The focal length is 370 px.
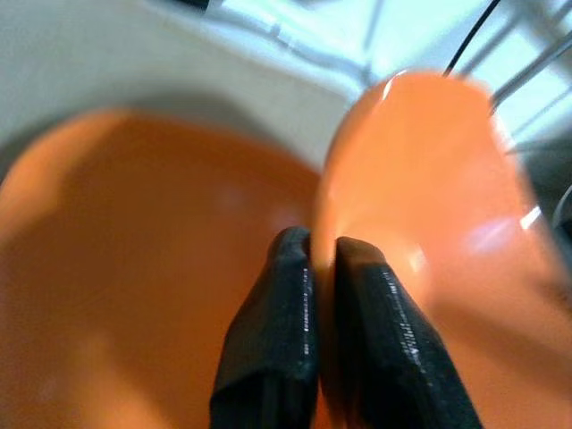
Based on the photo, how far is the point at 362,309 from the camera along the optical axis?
6.5 cm

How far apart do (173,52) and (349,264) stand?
24.7cm

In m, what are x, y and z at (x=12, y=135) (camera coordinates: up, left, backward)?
(0.035, 0.113, -0.147)

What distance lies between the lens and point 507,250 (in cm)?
18.7

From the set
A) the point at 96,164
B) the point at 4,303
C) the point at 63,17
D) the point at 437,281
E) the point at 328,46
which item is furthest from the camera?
the point at 328,46

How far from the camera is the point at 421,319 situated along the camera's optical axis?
2.52 inches

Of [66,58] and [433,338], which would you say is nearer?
[433,338]

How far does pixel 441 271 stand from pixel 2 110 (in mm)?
212

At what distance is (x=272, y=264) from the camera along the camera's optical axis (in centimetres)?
7.3

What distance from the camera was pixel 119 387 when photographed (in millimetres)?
109

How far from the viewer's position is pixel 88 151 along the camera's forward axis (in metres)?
0.15

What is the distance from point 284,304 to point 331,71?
0.40 m

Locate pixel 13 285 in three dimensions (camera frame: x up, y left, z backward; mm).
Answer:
(-20, 82, -108)

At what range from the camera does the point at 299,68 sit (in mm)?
372

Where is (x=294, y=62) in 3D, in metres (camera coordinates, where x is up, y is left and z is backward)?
(0.166, -0.008, -0.375)

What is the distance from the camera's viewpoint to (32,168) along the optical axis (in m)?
0.13

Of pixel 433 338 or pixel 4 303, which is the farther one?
pixel 4 303

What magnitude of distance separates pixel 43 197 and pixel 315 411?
0.12m

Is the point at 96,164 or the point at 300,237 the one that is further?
the point at 96,164

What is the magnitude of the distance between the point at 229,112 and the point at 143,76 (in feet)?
0.20

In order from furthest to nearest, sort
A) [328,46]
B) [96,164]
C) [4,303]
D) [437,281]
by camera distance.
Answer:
[328,46] > [437,281] > [96,164] > [4,303]

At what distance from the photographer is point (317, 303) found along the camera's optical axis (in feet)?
0.24

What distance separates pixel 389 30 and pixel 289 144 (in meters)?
0.29
